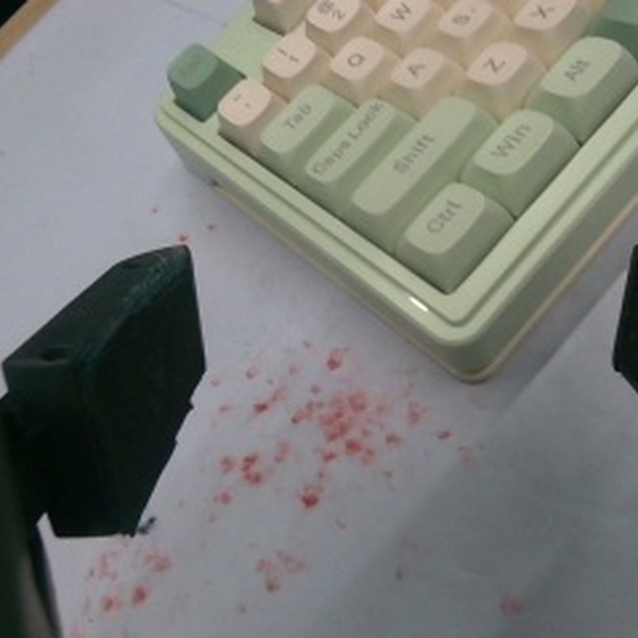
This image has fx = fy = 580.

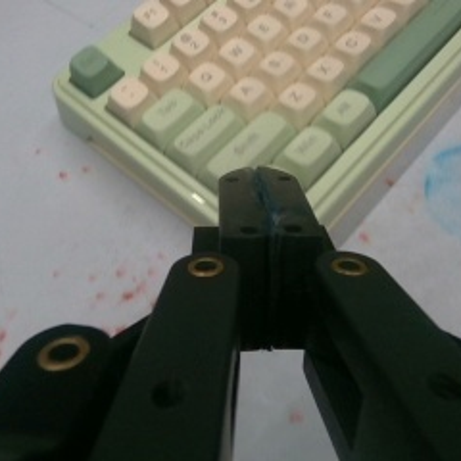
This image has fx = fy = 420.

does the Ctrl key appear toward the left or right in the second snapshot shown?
left

